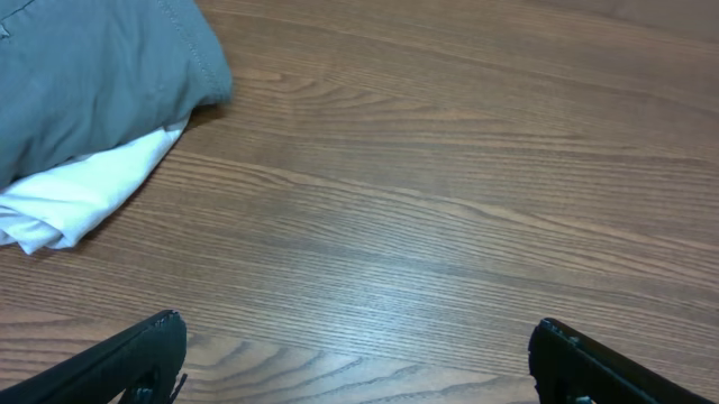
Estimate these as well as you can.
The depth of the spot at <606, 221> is 15.6 in.
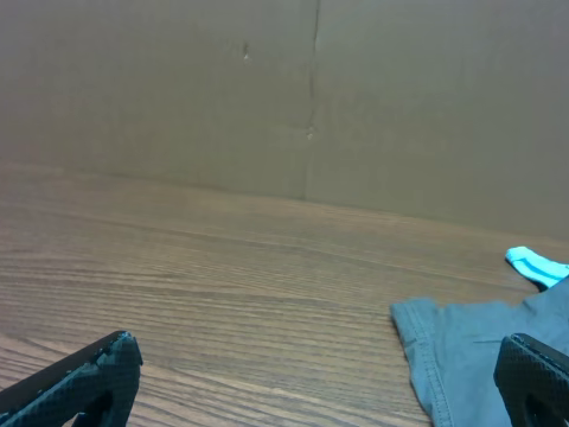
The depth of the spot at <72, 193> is 24.9 in.
